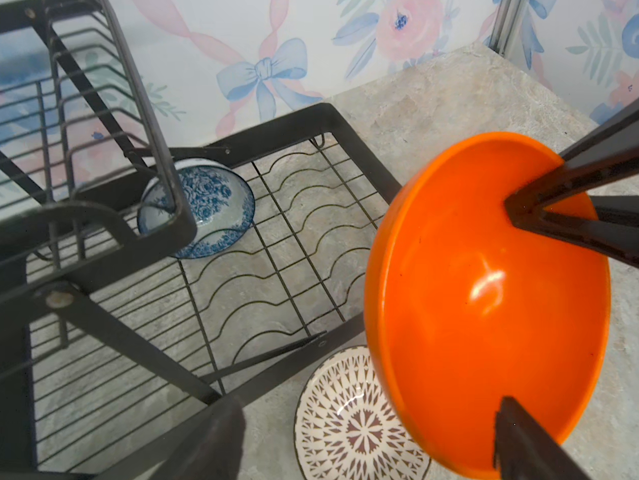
To get to the orange-white bowl @ column 487, row 301 in this view, which way must the blue-patterned bowl @ column 217, row 189 slide, left or right?
[A] right
[B] left
A
Which way must the orange-white bowl @ column 487, row 301 move to reach the dish rack @ column 41, row 316, left or right?
[A] right
[B] left
B
If the blue-patterned bowl @ column 217, row 189 stays put, does the dish rack @ column 41, row 316 need a nudge closer to the camera or farther from the camera to meet it?
[A] closer
[B] farther
B
Which way, closer to the camera or farther from it, must the orange-white bowl @ column 487, row 301 be carried to arrive at the blue-patterned bowl @ column 217, row 189?
[A] closer
[B] farther
B
is the orange-white bowl @ column 487, row 301 down or up from the blue-patterned bowl @ column 217, row 189 in the frame
[A] up
[B] down
B
Relative to the dish rack @ column 41, row 316, is the blue-patterned bowl @ column 217, row 189 up or down in the image?
[A] down
[B] up
B
